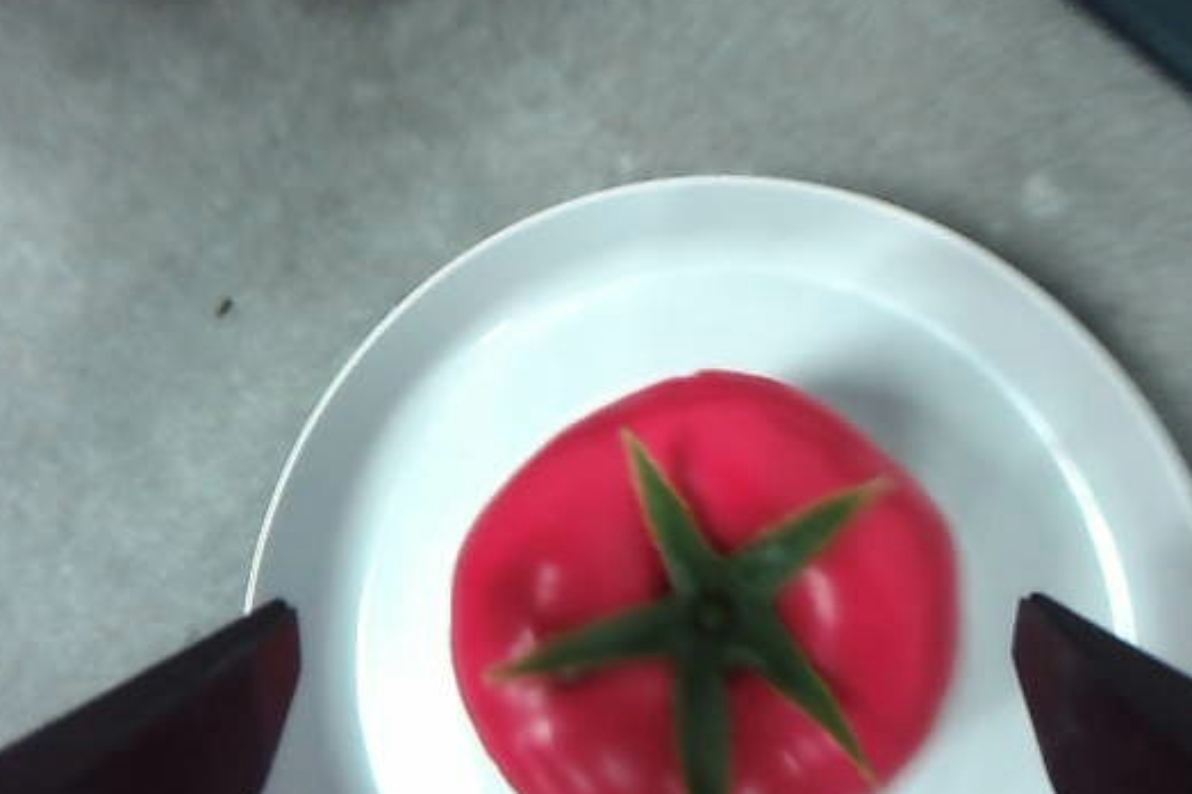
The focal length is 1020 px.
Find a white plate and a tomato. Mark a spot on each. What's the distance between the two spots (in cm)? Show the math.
White plate: pixel (824, 290), depth ≈ 21.0 cm
Tomato: pixel (560, 558), depth ≈ 15.3 cm
Offset across the image ≈ 6.6 cm
Depth offset = 21.0 - 15.3 = 5.7 cm
Total distance = sqrt(offset across the image^2 + depth offset^2) = sqrt(6.6^2 + 5.7^2) = 8.7 cm
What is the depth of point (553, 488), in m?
0.159
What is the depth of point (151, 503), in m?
0.245
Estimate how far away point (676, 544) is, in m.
0.145
